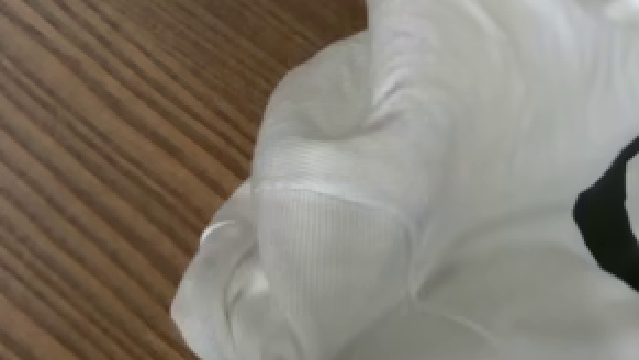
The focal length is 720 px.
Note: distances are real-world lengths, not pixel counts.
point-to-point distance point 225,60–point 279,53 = 1.6 centimeters.
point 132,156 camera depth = 20.8 centimeters.
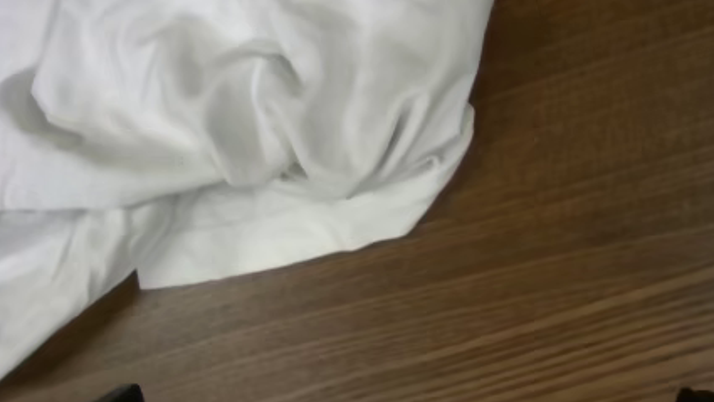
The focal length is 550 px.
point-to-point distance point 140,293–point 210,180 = 7.0 centimeters.
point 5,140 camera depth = 27.1 centimeters.
